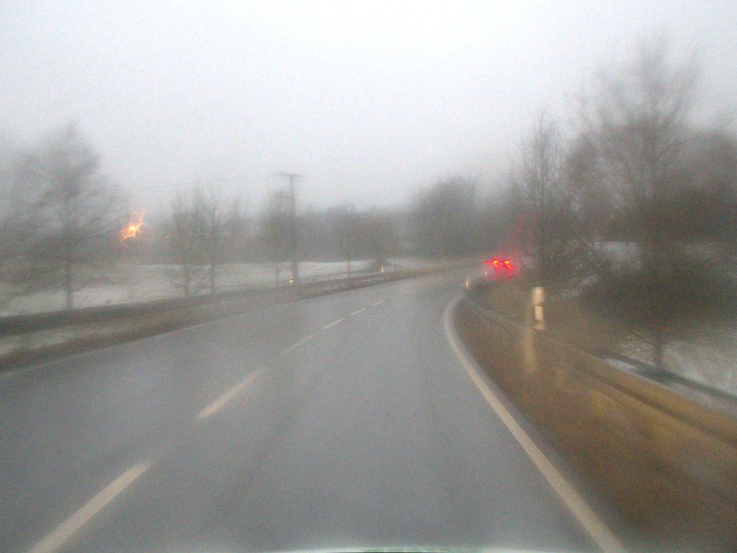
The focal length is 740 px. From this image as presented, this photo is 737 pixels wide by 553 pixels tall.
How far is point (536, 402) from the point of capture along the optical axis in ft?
30.3

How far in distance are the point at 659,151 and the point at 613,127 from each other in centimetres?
165

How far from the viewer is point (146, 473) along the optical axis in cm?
568

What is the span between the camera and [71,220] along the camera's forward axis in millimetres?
54189

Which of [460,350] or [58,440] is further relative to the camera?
[460,350]

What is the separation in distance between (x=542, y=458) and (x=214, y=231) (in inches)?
1240

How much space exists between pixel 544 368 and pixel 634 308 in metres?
8.26

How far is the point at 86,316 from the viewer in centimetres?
1482

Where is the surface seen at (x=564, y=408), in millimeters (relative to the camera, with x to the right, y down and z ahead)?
(2411, 1552, 9098)

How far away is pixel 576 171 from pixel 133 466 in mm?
16618

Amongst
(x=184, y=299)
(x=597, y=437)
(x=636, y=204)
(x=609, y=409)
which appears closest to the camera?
(x=597, y=437)

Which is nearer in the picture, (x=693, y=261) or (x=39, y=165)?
(x=693, y=261)

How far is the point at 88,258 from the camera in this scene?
5476cm

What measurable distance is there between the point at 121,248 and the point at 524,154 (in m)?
32.3

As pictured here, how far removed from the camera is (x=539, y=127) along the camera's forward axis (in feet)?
115

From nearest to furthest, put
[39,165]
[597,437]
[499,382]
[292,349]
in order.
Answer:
[597,437], [499,382], [292,349], [39,165]

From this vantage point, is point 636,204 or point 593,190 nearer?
point 636,204

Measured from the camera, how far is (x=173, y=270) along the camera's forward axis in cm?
3626

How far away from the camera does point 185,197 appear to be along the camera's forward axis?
116 ft

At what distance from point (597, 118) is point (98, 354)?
41.2 feet

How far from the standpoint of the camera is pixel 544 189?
3500 cm

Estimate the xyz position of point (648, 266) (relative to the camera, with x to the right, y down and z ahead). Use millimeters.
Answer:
(6315, -219, 16627)

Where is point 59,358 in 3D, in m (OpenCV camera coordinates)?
(-5.05, 1.28, 12.28)
